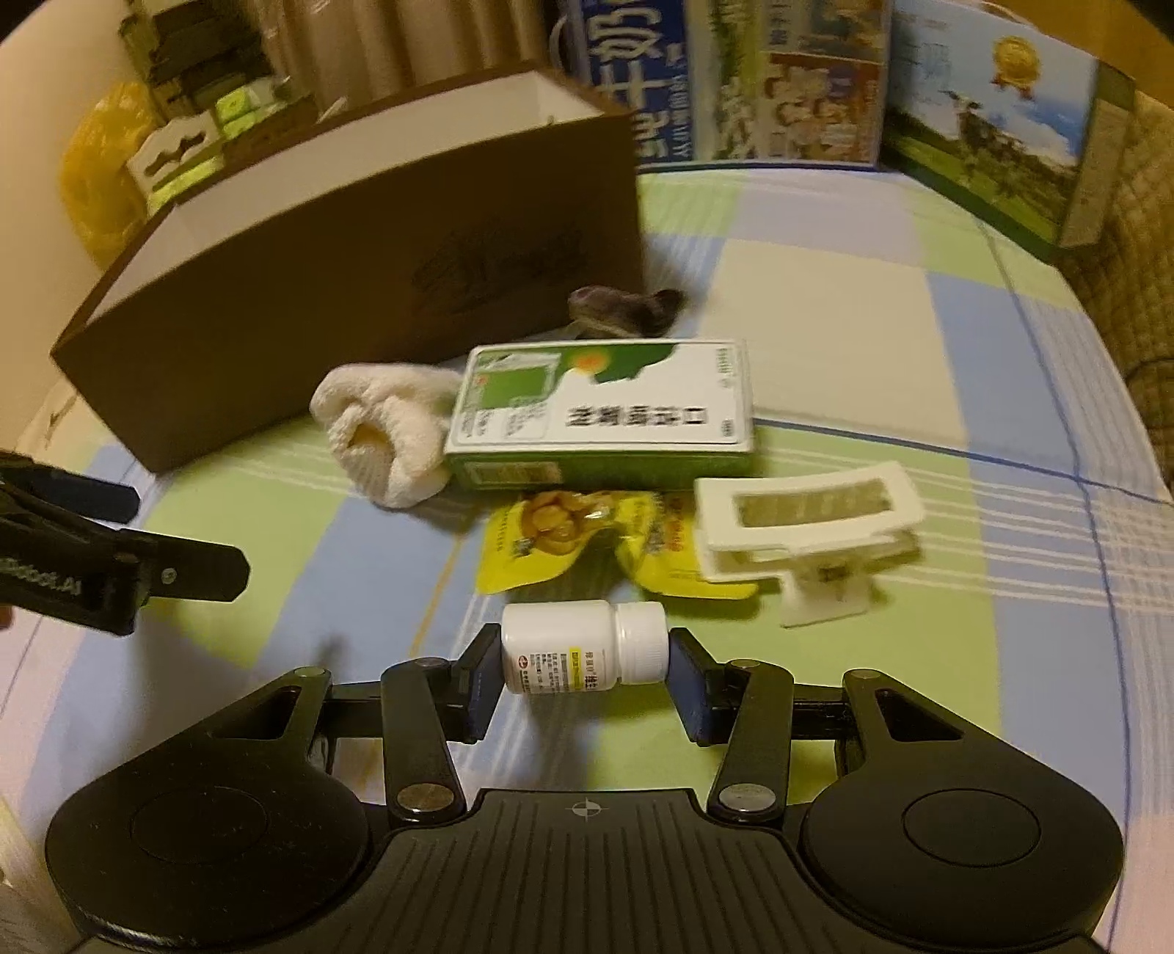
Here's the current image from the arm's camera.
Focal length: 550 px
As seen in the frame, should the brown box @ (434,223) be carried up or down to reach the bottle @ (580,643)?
down
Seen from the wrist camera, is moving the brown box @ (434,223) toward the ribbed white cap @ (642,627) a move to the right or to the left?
right
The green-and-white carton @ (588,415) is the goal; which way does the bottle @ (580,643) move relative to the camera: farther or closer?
farther
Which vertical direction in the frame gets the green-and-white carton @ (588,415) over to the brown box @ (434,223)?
up
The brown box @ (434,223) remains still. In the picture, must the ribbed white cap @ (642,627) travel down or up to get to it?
up
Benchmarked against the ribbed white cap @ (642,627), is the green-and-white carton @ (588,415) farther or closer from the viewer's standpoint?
farther
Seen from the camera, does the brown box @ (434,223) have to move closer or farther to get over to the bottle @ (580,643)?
closer
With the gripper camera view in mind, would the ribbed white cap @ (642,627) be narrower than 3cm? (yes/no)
yes
